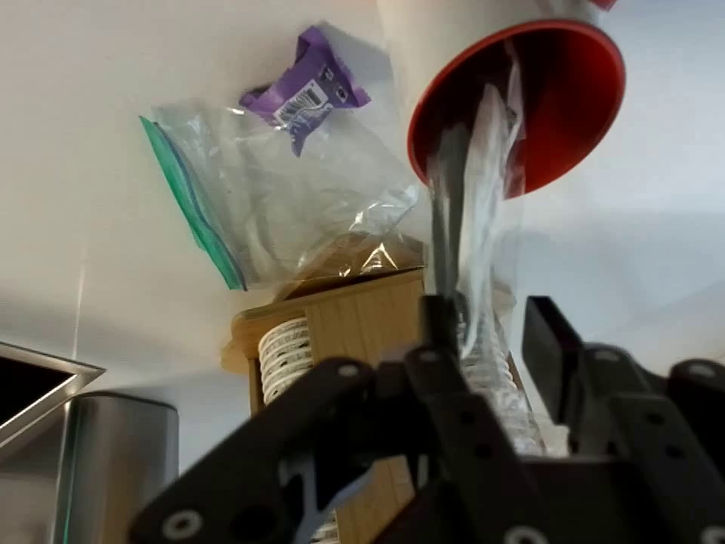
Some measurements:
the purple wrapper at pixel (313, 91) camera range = 28.9 cm
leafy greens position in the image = Not visible
